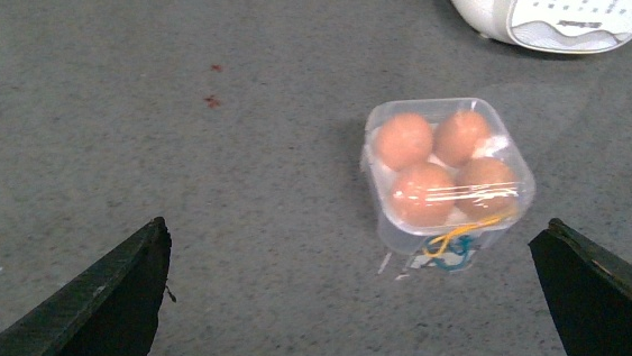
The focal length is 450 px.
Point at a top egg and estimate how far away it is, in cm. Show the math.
Pixel: (464, 129)
Edge pixels: (443, 120), (474, 150)
Span in pixels = √((474 − 443)² + (150 − 120)²) = 43 px
Actual span ≈ 3.0 cm
Depth = focal length × actual span / span in pixels = 450 × 3.0 / 43 = 31.4 cm
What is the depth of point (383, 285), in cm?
29.4
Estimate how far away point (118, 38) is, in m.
0.45
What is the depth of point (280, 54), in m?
0.45
